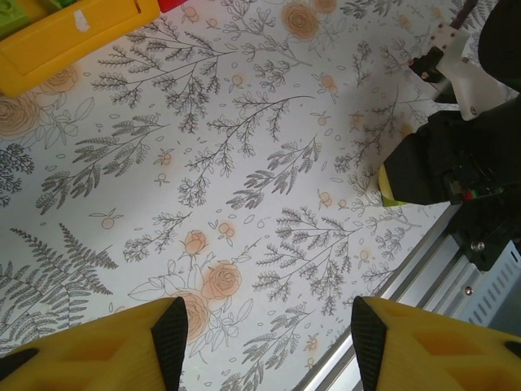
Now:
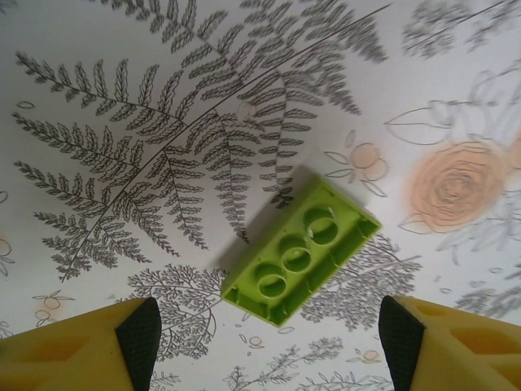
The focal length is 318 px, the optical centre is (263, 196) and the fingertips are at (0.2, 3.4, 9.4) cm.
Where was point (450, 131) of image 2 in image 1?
[165, 289]
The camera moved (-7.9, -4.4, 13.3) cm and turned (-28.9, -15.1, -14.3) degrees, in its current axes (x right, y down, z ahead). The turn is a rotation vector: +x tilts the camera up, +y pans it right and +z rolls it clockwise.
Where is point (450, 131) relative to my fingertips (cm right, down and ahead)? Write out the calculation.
In image 1: (165, 289)
Lens distortion: small
Without the rotation = (165, 289) rotated by (28.9, 15.1, 14.3) degrees = (254, 110)
Parallax in x = 254 − 450 = -196 px
Pixels from centre = 254 − 263 = -9 px
Depth = (focal length × move right − pixels from centre × move ahead) ÷ parallax = (318 × (-7.9) − (-9) × 13.3) ÷ (-196) = (-2512.2 − (-119.7)) ÷ (-196) = -2392.5 ÷ (-196) = 12.2 cm
Right of the camera = (x − centre x) × depth ÷ focal length = (450 − 263) × 12.2 ÷ 318 = 7.2 cm
Down from the camera = (y − centre y) × depth ÷ focal length = (131 − 196) × 12.2 ÷ 318 = -2.5 cm
Offset = (right, down, depth) − fingertips = (7.2, -2.5, 12.2) − (0.2, 3.4, 9.4) = (7.0, -5.9, 2.8) cm
Between the fingers? no
